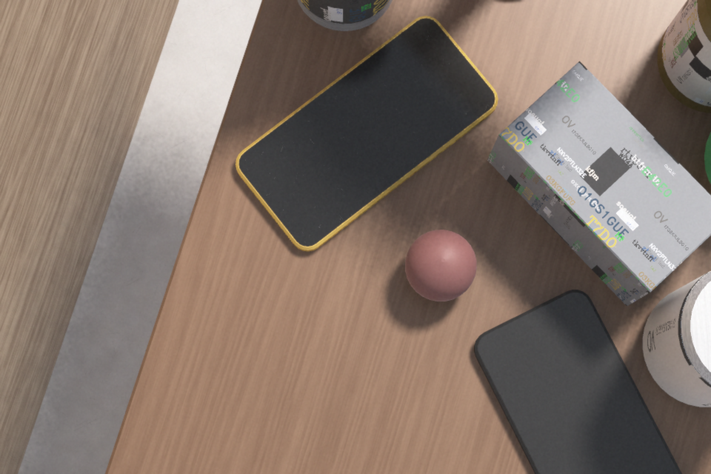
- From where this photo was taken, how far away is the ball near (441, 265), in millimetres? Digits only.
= 840
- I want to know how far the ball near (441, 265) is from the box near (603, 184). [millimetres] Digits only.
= 104
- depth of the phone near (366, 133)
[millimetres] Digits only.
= 887
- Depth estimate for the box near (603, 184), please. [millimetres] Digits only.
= 820
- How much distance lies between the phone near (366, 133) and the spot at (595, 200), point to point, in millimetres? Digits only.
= 153
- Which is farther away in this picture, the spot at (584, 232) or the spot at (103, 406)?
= spot at (103, 406)
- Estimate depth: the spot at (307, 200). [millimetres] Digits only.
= 880
